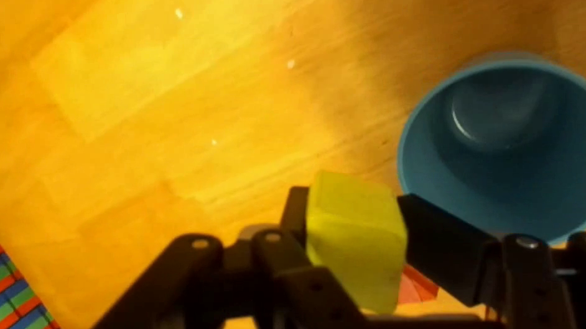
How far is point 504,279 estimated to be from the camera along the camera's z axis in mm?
103

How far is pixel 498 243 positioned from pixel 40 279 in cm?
52.5

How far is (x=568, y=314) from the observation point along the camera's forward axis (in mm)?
88

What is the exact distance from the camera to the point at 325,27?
0.271 metres

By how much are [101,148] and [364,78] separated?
235 mm

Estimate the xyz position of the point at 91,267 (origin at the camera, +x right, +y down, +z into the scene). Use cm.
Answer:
(-20.6, 10.6, 45.7)

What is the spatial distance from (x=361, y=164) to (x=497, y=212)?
0.091 m

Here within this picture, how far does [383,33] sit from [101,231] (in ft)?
1.047

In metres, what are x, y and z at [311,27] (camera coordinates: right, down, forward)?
(0.011, -0.081, 0.275)

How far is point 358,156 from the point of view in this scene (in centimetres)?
29.5

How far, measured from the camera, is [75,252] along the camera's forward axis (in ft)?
1.503

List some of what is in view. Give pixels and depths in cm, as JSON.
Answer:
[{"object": "yellow block", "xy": [358, 243], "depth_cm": 13.1}]

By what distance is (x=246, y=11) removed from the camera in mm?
286

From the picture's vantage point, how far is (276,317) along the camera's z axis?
0.100 metres

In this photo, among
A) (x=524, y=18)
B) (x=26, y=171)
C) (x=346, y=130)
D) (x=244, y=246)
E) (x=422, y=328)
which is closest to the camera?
(x=422, y=328)

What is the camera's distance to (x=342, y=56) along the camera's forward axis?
0.898 feet

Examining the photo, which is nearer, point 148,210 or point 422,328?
point 422,328

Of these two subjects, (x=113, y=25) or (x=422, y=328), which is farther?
(x=113, y=25)
